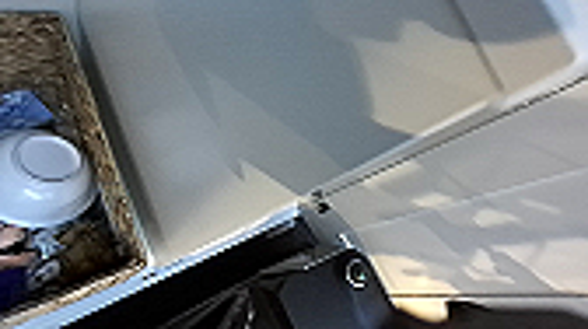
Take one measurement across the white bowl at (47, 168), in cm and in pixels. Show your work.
Physical size ≈ 15.1 cm
Edges: (47, 134), (47, 225)
Size in pixels = 225 − 134 = 91 px
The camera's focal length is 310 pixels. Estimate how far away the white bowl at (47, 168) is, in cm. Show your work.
Distance from the camera = focal length × physical size / size in pixels = 310 × 15.1 / 91 = 51.4 cm
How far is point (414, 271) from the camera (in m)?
0.689
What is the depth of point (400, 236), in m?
0.669
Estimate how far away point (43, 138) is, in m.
0.520
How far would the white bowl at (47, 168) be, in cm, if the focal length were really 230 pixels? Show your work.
Distance from the camera = focal length × physical size / size in pixels = 230 × 15.1 / 91 = 38.2 cm
